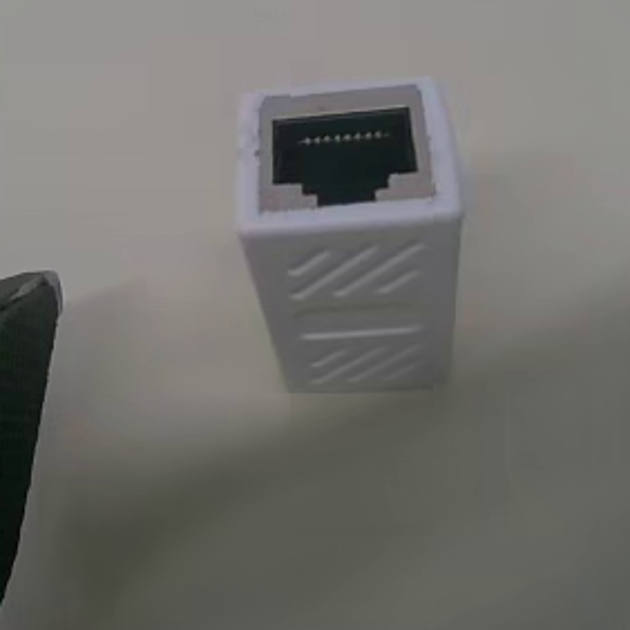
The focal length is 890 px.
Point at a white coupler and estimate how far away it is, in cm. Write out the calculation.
Location: (351, 231)
Opposite edges: (244, 249), (460, 230)
Size in the image = sqrt((460 - 244)^2 + (249 - 230)^2) = 217 px
Actual size ≈ 2.1 cm
Distance from the camera = focal length * actual size / size in the image = 890 * 2.1 / 217 = 8.6 cm
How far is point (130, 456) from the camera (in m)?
0.103
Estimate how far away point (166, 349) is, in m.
0.109
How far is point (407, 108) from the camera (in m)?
0.091
